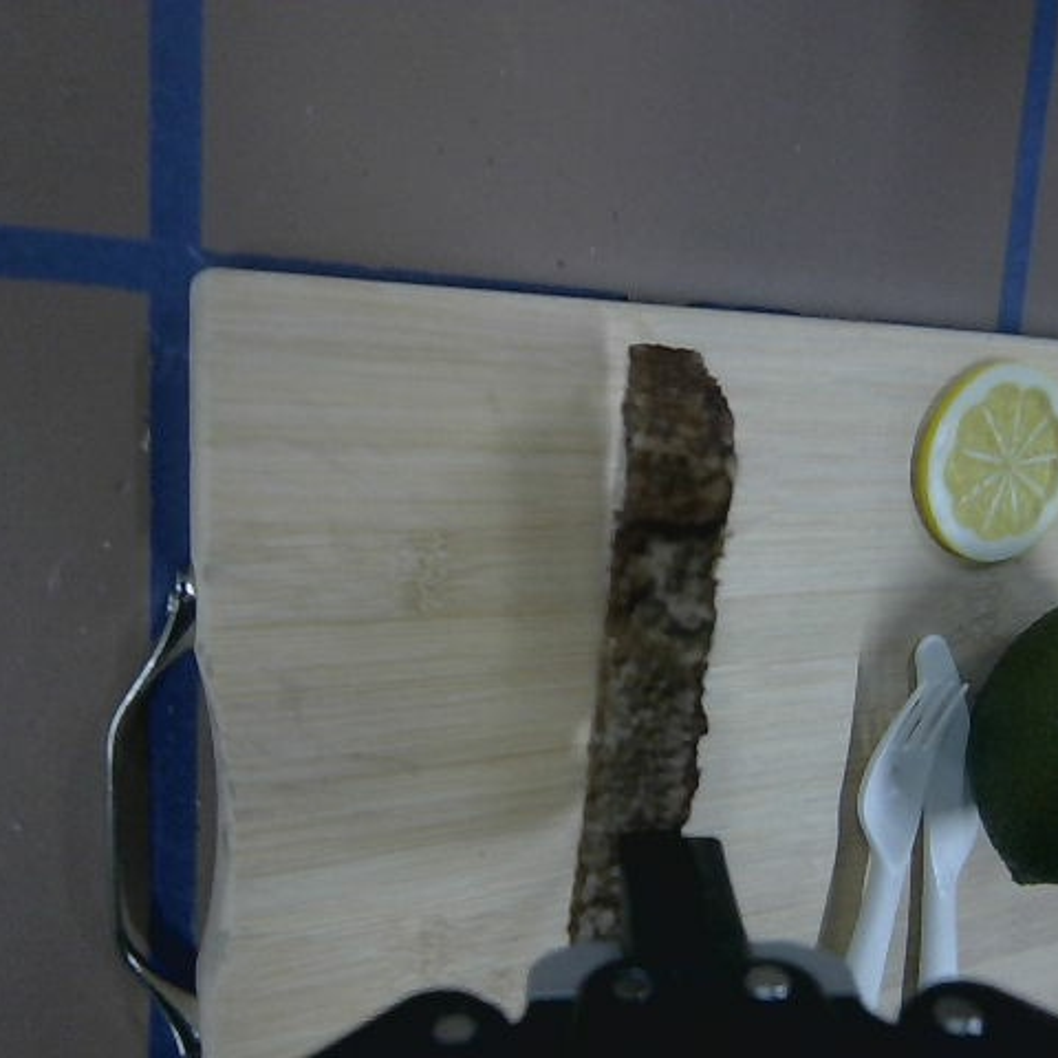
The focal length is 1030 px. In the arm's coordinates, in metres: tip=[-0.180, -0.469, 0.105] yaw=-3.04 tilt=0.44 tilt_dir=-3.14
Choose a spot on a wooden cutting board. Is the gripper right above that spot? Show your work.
Wooden cutting board: pixel (404, 446)
Spot straight below the gripper: (598, 833)
Error right in the picture ≈ -0.014 m
Error up in the picture ≈ 0.067 m
Picture right, in the arm's axes = (cos(yaw), sin(yaw)) = (cos(-3.04), sin(-3.04)) = (-0.995, -0.101)
Picture up, in the arm's axes = (-sin(yaw), cos(yaw)) = (0.101, -0.995)
Move = error right × picture right + error up × picture up = -0.014 × (-0.995, -0.101) + 0.067 × (0.101, -0.995) = (0.021, -0.065) m
Goal = tip + move = (-0.180, -0.469) + (0.021, -0.065) = (-0.159, -0.534) m
Length of the move = √(0.021² + (-0.065)²) = 0.068 m
Lined up (within 0.02 m)? 0.068 ≥ 0.02, so no
